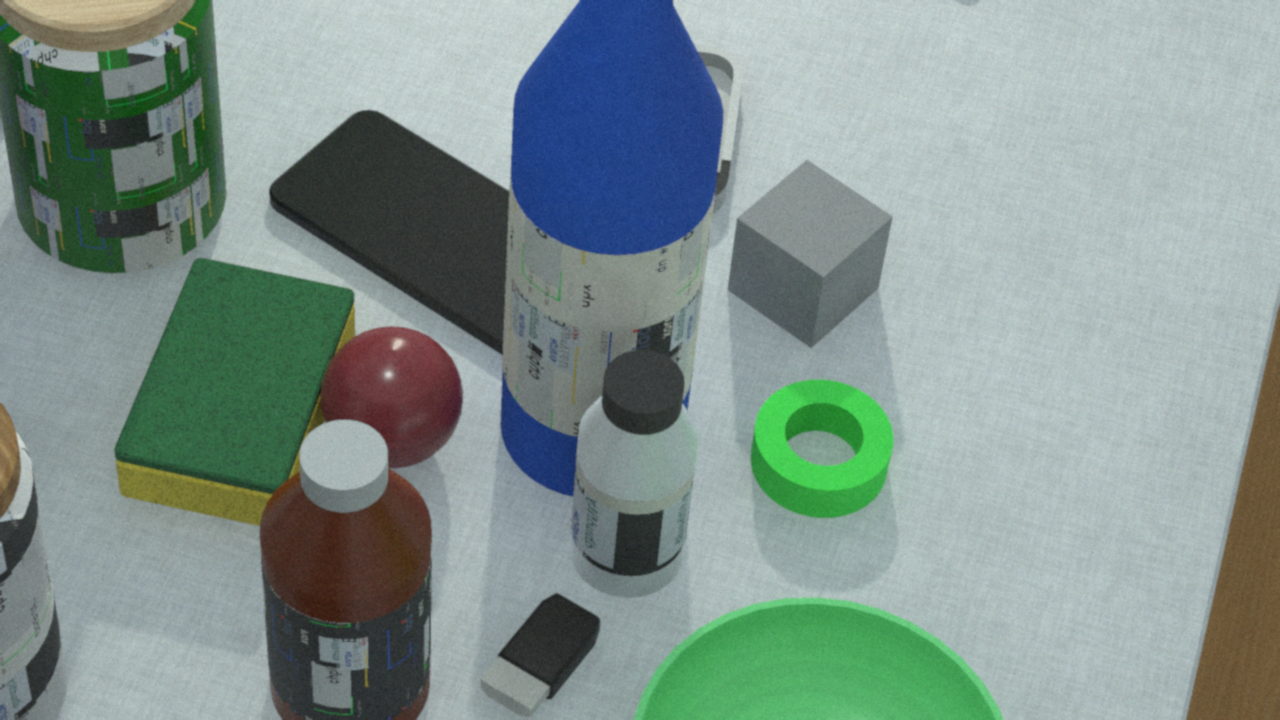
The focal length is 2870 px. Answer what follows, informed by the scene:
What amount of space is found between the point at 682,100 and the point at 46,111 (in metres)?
0.281

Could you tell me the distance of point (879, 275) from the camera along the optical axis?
4.016 ft

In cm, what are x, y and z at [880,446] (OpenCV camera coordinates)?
(9.7, 3.5, 115.5)

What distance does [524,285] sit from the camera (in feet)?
3.523

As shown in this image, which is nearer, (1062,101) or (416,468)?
(416,468)

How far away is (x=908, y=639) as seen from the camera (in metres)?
1.080

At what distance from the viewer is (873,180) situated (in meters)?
1.272

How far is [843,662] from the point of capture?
1.091m

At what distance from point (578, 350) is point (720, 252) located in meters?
0.175

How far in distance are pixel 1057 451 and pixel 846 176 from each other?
0.556 feet

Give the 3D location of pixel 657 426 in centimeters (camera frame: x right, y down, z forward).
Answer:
(0.6, 2.4, 105.2)

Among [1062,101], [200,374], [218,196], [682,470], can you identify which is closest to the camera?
[682,470]

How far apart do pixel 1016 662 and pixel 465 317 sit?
271 millimetres

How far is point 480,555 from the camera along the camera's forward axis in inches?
44.56

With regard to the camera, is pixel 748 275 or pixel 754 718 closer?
pixel 754 718

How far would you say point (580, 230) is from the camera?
1.028 metres

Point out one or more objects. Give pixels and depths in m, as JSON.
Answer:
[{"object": "sponge", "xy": [232, 390], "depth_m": 1.137}, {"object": "phone", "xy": [406, 218], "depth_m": 1.229}]

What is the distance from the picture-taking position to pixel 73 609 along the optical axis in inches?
43.47
